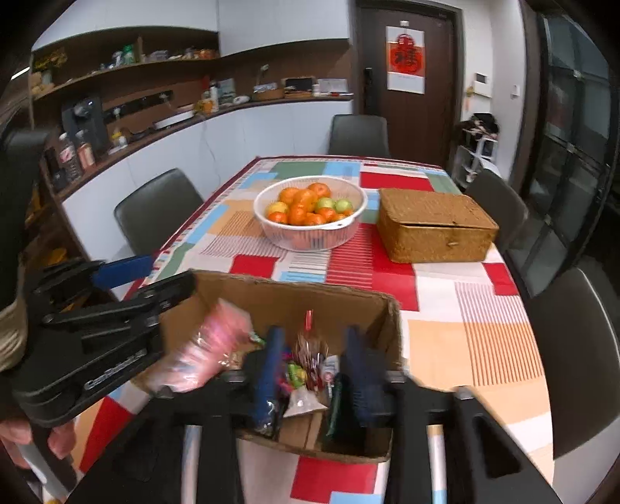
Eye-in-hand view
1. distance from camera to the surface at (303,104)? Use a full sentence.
From the lens, the surface at (303,104) is about 1.498m away.
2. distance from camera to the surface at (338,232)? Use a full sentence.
From the lens, the surface at (338,232) is about 0.466m away.
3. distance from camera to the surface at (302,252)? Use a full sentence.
From the lens, the surface at (302,252) is about 0.499m away.
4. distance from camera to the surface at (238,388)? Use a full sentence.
From the lens, the surface at (238,388) is about 0.078m away.
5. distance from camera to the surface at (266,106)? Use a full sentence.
From the lens, the surface at (266,106) is about 1.544m away.
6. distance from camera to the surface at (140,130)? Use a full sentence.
From the lens, the surface at (140,130) is about 1.090m away.
